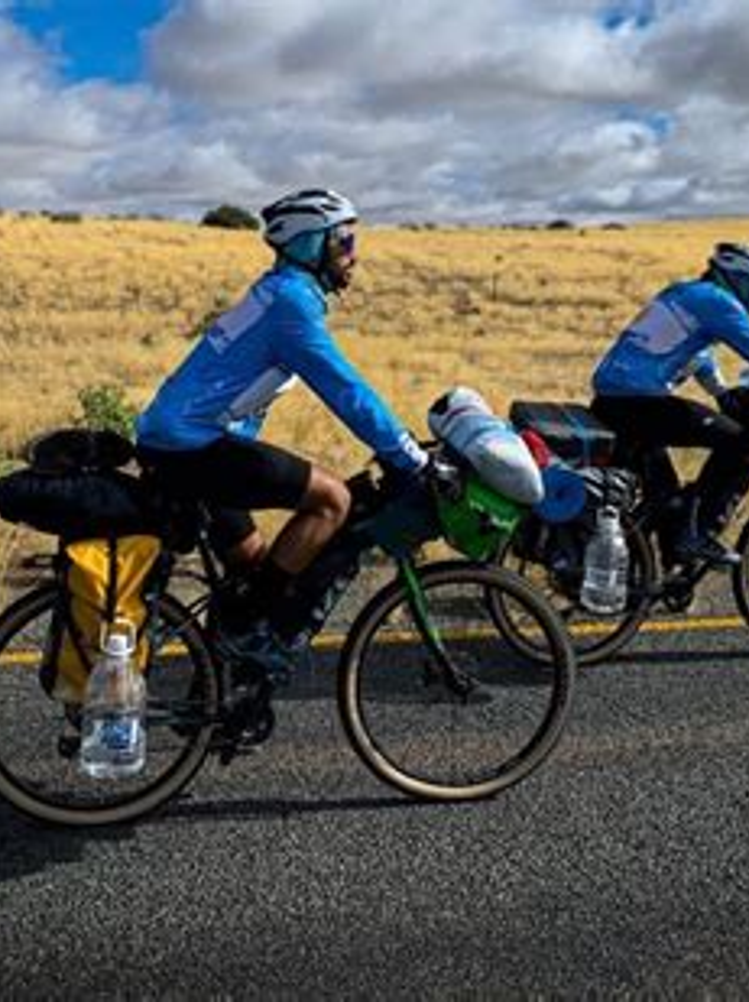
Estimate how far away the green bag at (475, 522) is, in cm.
445.7
